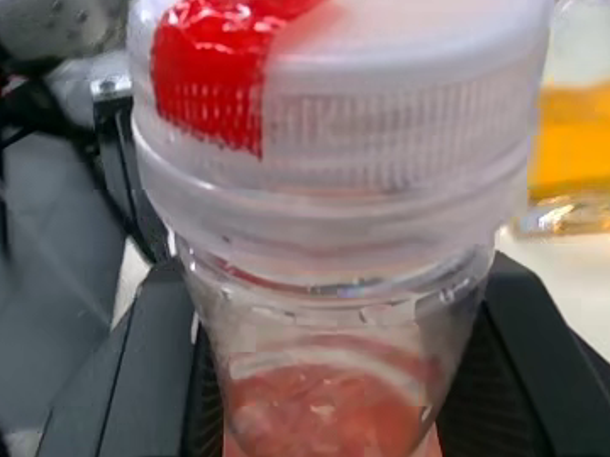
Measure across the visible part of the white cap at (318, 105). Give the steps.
Real span ~ 3.6 cm
Opposite edges: (136, 105), (534, 105)
Span in the image = 534 - 136 = 398 px
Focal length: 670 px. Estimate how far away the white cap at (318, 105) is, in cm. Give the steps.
Depth = focal length * real span / span in the image = 670 * 3.6 / 398 = 6.1 cm
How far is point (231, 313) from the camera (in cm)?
6.7
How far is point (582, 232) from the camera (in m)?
0.362
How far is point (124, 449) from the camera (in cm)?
5.8
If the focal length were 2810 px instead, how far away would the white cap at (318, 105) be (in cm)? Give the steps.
Depth = focal length * real span / span in the image = 2810 * 3.6 / 398 = 25.4 cm
